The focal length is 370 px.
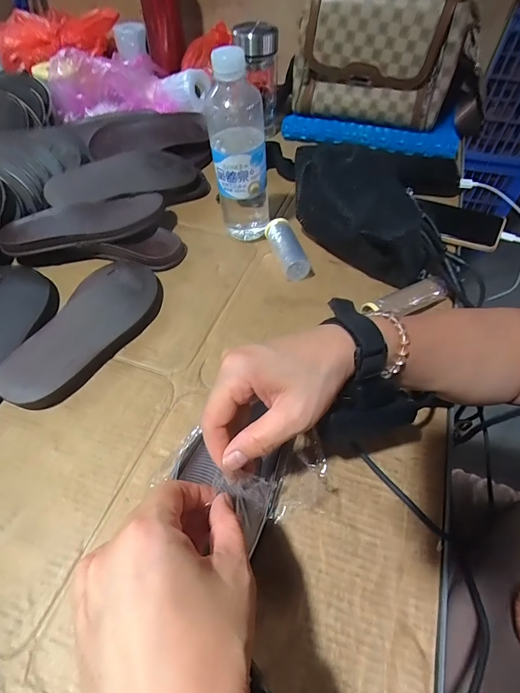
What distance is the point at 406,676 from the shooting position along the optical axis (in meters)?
0.240

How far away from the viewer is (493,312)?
0.337m

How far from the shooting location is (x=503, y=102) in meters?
1.174

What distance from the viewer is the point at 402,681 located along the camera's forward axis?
239 millimetres

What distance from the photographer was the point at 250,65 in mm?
605

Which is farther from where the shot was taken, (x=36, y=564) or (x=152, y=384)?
(x=152, y=384)

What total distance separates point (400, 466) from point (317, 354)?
154mm

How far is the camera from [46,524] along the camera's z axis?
0.294 meters

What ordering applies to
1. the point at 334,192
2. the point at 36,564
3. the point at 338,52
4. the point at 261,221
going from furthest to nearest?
the point at 338,52
the point at 261,221
the point at 334,192
the point at 36,564

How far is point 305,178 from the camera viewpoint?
19.40 inches

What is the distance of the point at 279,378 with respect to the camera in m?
0.235

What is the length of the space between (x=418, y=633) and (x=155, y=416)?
0.266 metres

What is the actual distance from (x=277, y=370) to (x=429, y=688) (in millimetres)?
225

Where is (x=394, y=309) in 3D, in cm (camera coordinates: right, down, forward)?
(14.9, -4.1, 40.8)

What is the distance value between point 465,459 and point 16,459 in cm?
105.6

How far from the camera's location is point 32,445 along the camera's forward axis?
0.334 metres

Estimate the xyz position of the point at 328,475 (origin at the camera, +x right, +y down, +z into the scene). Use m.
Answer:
(0.059, 0.112, 0.320)

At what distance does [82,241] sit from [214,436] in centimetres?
35.0

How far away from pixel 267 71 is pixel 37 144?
0.393m

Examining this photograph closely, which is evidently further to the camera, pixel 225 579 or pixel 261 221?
pixel 261 221

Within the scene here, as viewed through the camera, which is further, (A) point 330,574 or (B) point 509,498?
(B) point 509,498

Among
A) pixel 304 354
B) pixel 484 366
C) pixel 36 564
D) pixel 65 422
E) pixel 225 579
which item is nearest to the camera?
pixel 225 579

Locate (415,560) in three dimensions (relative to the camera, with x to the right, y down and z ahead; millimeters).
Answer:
(118, 162, 280)
